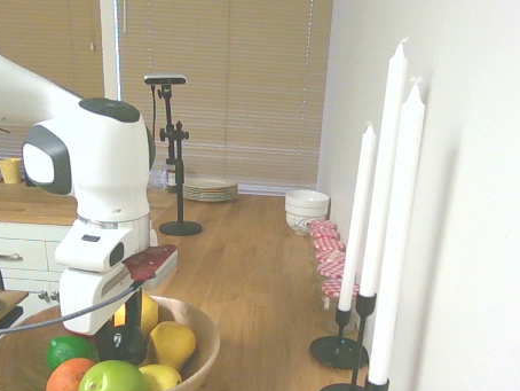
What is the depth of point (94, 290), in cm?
50.3
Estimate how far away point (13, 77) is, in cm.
64.9
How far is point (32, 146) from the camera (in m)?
0.534
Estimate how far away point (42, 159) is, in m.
0.527
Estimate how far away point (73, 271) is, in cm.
51.1
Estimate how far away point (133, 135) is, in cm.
50.2
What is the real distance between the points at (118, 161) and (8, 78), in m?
0.288
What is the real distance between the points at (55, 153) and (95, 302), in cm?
17.7
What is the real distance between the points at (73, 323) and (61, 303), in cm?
2.8
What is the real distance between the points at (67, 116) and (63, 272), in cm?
18.1
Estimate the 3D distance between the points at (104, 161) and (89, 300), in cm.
15.7
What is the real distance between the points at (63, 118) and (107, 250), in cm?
16.6
